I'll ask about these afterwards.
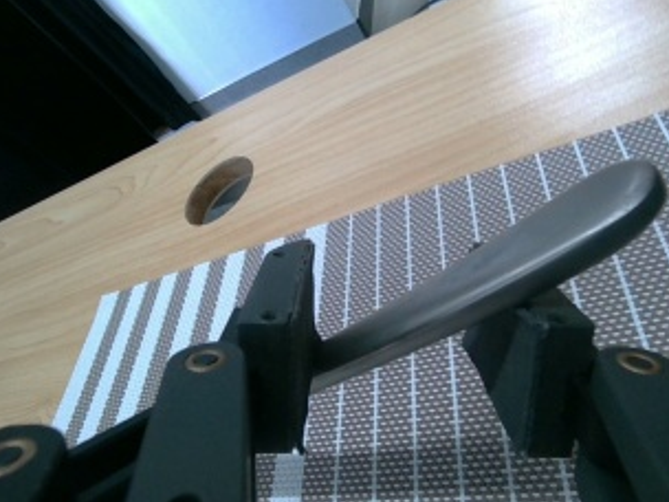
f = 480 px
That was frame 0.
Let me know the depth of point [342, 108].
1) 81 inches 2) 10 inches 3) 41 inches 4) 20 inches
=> 2
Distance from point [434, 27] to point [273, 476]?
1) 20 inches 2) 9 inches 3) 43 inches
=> 2
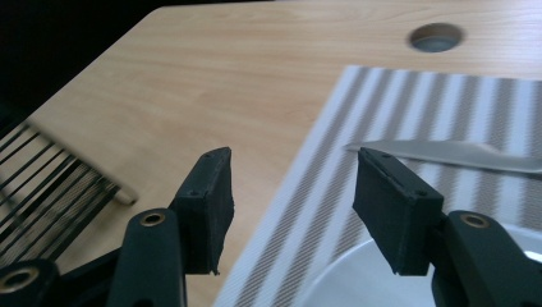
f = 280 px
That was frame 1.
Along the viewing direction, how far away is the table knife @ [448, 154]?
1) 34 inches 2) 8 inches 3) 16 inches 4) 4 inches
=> 2
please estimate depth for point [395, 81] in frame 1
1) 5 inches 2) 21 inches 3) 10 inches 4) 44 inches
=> 3
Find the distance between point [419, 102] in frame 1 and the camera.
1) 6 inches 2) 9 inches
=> 2
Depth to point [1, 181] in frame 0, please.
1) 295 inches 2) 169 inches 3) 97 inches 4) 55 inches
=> 4
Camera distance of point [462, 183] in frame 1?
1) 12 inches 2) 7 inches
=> 2
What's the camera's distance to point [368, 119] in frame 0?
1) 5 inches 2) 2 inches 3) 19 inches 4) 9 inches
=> 4
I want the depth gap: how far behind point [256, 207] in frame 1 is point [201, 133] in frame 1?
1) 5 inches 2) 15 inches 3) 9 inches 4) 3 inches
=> 4
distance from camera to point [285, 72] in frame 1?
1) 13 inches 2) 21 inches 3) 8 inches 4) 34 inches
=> 1
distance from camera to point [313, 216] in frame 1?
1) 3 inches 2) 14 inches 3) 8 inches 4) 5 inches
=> 3
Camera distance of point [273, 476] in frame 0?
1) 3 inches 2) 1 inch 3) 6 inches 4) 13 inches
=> 3
